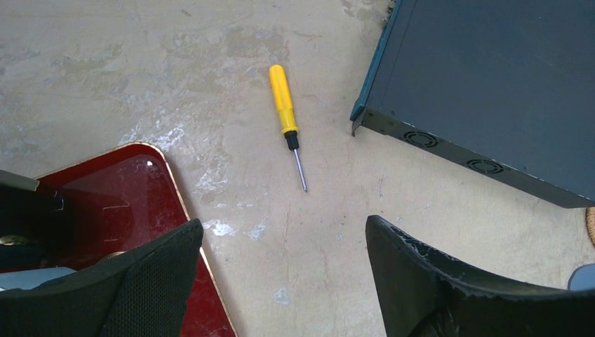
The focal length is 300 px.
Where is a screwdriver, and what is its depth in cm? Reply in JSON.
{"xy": [290, 129], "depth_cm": 32.3}
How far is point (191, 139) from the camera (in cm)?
32.5
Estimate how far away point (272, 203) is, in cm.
32.2
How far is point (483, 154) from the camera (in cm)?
31.6
